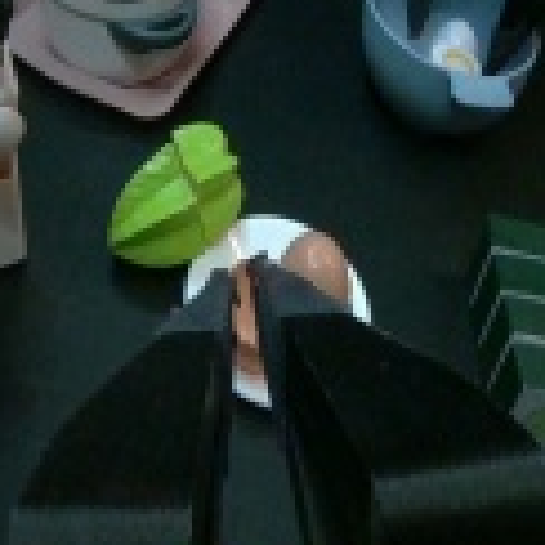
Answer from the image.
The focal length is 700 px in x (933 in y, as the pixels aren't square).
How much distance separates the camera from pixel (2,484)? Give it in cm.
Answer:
27.1 centimeters
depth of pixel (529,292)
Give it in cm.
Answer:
31.7 centimeters
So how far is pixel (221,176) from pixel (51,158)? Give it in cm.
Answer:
10.0 centimeters
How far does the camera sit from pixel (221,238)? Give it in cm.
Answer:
33.7 centimeters
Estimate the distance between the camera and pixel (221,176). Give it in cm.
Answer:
32.5 centimeters
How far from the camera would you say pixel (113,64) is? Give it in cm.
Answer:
38.4 centimeters
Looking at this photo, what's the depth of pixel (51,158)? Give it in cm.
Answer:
36.1 centimeters
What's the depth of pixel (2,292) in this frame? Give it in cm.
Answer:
31.5 centimeters
